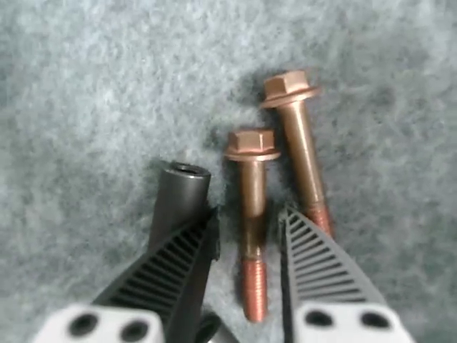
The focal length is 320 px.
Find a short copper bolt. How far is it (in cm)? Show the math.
Location: (251, 207)
Edges: (252, 129), (252, 321)
Size in the image = 321 - 129 = 192 px
Real size: about 7.4 cm
Distance from the camera = focal length * real size / size in the image = 320 * 7.4 / 192 = 12.3 cm
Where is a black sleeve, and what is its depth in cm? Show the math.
Location: (178, 196)
Edges: (155, 203), (204, 211)
Size in the image = sqrt((204 - 155)^2 + (211 - 203)^2) = 50 px
Real size: about 1.8 cm
Distance from the camera = focal length * real size / size in the image = 320 * 1.8 / 50 = 11.5 cm
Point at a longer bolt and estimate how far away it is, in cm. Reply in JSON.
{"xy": [298, 153], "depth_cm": 11.2}
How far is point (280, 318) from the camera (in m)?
0.13
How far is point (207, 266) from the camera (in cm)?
11.5
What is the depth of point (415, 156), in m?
0.12
